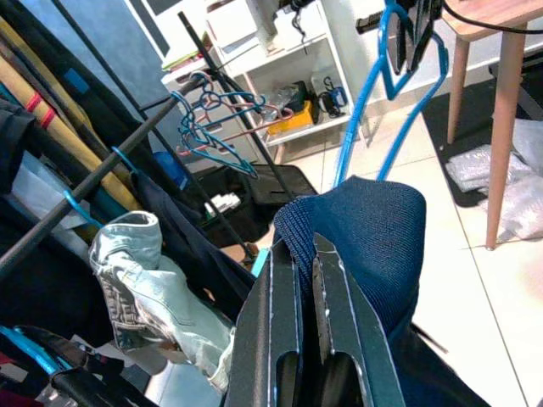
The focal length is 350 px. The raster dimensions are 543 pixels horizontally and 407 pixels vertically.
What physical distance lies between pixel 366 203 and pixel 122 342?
540 millimetres

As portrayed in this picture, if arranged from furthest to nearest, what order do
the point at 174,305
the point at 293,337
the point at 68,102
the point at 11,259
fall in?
the point at 68,102 > the point at 174,305 > the point at 11,259 > the point at 293,337

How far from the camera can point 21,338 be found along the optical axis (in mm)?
379

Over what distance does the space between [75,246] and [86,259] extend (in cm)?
2.8

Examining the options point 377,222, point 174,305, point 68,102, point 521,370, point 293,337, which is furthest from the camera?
point 521,370

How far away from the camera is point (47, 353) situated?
0.405m

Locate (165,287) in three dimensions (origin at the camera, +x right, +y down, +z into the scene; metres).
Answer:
(-0.141, 0.112, 0.446)

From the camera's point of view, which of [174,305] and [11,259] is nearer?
[11,259]

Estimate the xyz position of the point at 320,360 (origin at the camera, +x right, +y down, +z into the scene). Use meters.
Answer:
(0.009, 0.032, 0.068)

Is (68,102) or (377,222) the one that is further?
(68,102)

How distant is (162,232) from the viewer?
558mm

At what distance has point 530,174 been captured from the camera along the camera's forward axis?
1220 mm

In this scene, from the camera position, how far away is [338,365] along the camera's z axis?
0.201ft

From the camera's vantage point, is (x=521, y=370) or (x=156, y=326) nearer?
(x=156, y=326)

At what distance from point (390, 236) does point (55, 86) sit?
0.686 meters

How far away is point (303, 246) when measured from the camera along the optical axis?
0.089 meters

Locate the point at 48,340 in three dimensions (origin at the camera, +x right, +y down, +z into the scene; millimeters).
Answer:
(-272, 168, 415)

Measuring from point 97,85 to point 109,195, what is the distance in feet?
0.854

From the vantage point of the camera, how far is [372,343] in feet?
0.212

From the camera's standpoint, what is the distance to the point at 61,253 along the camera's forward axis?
514 millimetres

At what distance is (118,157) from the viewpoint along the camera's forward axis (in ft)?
1.189

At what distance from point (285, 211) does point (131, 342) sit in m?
0.546

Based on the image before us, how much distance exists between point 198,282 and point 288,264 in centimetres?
50.1
